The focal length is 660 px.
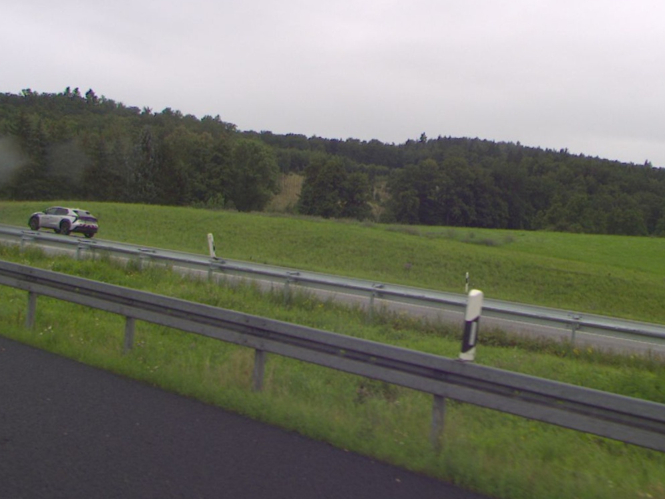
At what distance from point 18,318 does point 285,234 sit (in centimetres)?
3346

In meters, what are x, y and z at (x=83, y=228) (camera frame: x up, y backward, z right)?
(1.18, -39.68, -14.34)

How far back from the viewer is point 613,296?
30308 mm

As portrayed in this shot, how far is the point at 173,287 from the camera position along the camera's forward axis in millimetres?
11413

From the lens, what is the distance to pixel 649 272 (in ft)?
113

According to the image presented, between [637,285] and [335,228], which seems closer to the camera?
[637,285]

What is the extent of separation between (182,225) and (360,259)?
14952 millimetres

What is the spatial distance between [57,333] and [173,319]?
192 centimetres

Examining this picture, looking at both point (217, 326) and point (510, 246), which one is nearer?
point (217, 326)

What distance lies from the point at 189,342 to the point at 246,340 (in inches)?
128

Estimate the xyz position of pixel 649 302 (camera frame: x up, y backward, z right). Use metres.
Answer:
(-2.39, -29.38, 14.72)

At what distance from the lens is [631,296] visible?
3020 cm

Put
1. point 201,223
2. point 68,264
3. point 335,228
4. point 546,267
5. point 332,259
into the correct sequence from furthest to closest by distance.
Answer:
point 201,223 → point 335,228 → point 332,259 → point 546,267 → point 68,264

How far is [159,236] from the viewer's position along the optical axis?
45240 mm

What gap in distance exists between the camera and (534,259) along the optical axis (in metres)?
35.6

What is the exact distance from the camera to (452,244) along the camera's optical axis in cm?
3941

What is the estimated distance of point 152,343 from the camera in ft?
28.0

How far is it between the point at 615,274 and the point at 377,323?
24545mm

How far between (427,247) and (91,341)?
31.3m

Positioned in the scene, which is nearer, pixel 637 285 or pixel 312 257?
pixel 637 285

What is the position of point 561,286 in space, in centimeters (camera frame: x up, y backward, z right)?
(-177, -3191, 1139)

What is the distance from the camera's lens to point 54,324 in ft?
29.9

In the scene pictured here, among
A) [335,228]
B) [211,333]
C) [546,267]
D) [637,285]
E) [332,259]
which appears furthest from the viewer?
[335,228]
